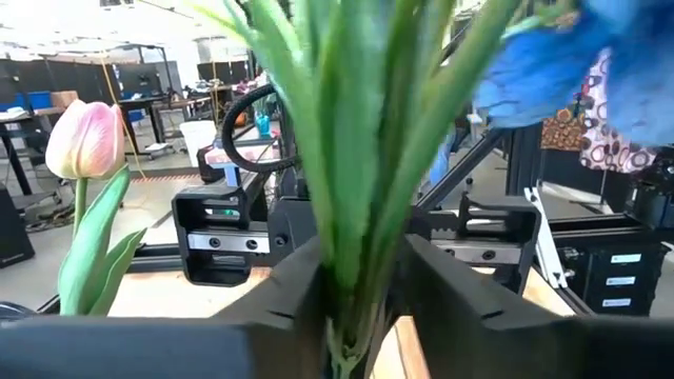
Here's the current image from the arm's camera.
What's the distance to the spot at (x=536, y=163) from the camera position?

Approximately 52.1 cm

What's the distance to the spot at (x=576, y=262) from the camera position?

Approximately 57.0 cm

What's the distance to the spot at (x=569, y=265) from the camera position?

Approximately 57.3 cm

